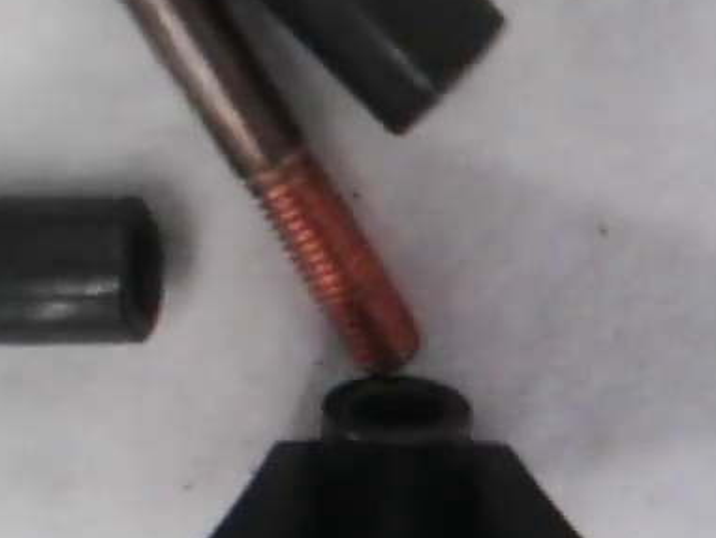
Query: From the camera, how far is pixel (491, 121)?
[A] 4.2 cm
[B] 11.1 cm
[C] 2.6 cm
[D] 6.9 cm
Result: B
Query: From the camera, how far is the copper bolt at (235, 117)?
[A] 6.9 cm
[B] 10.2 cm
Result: B
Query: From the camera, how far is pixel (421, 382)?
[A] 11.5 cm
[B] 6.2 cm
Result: A
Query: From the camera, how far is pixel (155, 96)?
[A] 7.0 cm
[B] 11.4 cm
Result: B
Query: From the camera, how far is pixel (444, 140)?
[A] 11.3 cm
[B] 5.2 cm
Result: A
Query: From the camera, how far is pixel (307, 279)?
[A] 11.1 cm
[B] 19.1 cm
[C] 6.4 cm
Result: A
